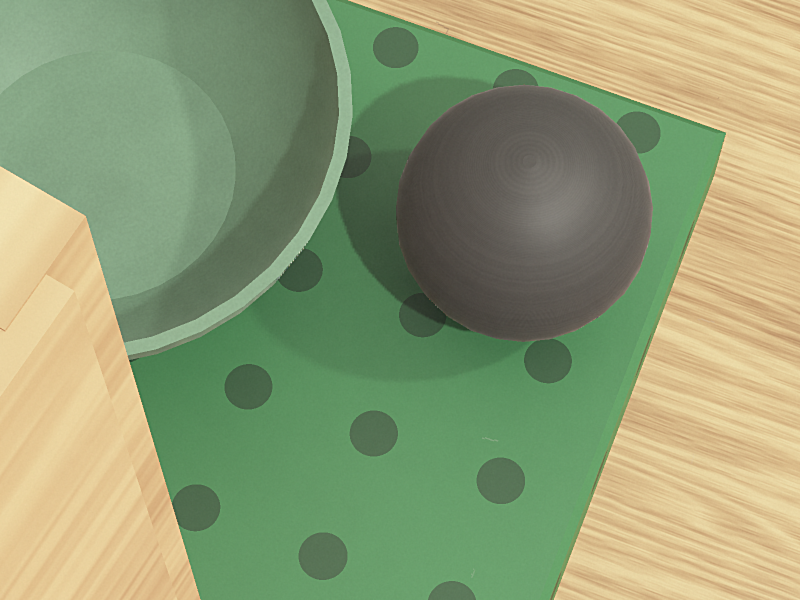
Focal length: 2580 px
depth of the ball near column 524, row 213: 54.3cm.
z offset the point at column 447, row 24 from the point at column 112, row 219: 78.8cm.
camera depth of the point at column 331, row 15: 57.5cm.
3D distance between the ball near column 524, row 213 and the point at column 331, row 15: 6.9cm.
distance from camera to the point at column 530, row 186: 54.4cm.
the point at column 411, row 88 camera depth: 61.4cm.
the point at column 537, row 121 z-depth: 55.1cm.
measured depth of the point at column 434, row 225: 55.2cm.
